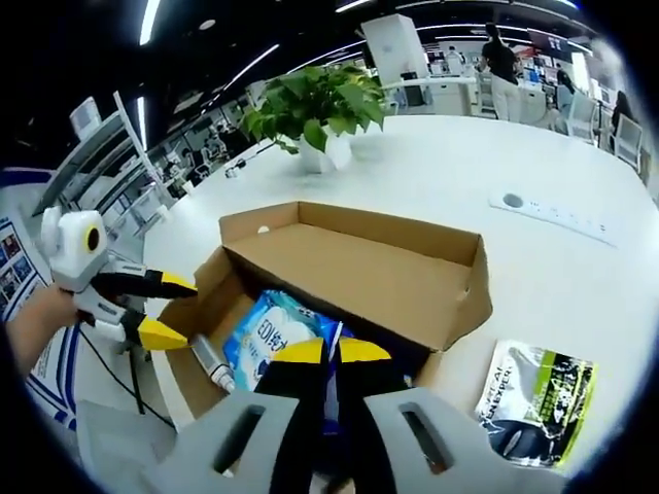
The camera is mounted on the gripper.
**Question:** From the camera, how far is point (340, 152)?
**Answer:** 0.548 metres.

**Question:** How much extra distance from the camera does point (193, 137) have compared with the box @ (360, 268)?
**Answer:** 4.534 metres.

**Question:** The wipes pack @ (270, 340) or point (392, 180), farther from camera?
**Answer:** Point (392, 180).

